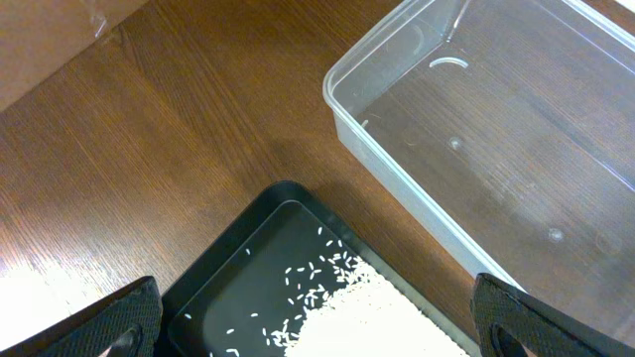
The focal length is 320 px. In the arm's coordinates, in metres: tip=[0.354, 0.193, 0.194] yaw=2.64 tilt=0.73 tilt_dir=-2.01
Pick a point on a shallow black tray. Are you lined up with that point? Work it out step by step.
Shallow black tray: at (230, 287)
Where the gripper would land if it went straight down: (330, 276)
Error right in the image ≈ -0.090 m
Error up in the image ≈ -0.011 m
Image right, in the arm's axes = (cos(yaw), sin(yaw)) = (cos(2.64), sin(2.64)) = (-0.877, 0.481)
Image up, in the arm's axes = (-sin(yaw), cos(yaw)) = (-0.481, -0.877)
Move = error right × image right + error up × image up = -0.090 × (-0.877, 0.481) + (-0.011) × (-0.481, -0.877) = (0.084, -0.034) m
Target = tip + move = (0.354, 0.193) + (0.084, -0.034) = (0.438, 0.159) m
Distance to move = √(0.084² + (-0.034)²) = 0.091 m
Lined up (within 0.02 m)? 0.091 ≥ 0.02, so no
